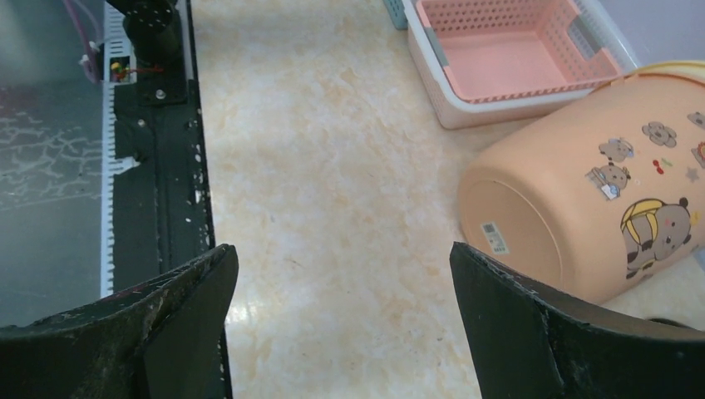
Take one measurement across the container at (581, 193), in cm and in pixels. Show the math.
Real span ≈ 19.4 cm
Edge pixels: (562, 109), (651, 275)
Span in pixels = √((651 − 562)² + (275 − 109)²) = 188 px
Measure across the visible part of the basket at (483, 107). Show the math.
Real span ≈ 34.2 cm
Edge pixels: (416, 64), (633, 64)
Span in pixels = 633 − 416 = 217 px
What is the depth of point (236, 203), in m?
0.496
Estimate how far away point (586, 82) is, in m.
0.545
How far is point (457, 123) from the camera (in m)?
0.562
